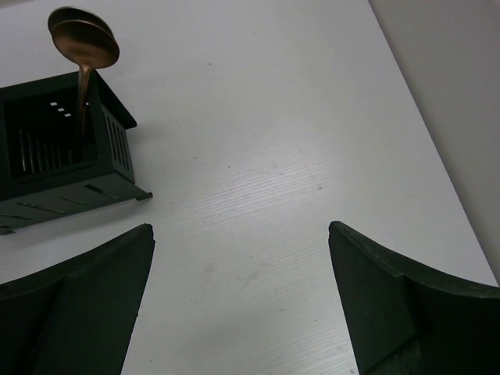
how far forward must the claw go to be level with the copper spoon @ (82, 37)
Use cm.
15.9
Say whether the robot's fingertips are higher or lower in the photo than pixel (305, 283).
Higher.
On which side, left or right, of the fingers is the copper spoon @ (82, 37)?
left
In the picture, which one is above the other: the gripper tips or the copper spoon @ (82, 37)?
The copper spoon @ (82, 37).
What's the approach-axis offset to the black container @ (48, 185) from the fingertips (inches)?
3.7
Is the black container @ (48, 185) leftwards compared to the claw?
Yes.
